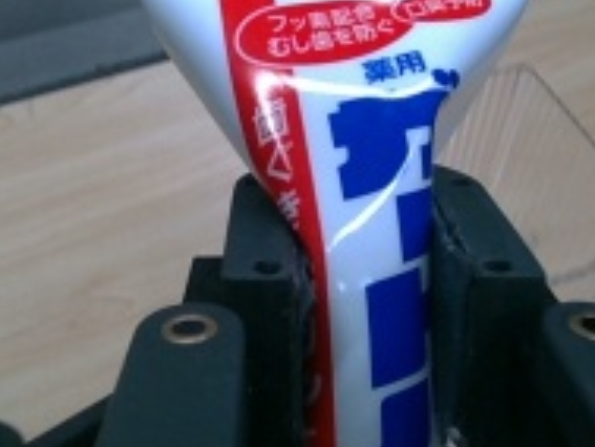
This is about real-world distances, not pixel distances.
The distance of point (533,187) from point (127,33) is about 141.2 centimeters.
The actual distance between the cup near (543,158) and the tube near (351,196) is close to 23.7 centimeters.
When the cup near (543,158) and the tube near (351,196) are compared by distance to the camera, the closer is the tube.
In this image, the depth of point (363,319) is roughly 8.7 centimeters.
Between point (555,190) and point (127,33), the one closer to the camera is point (555,190).
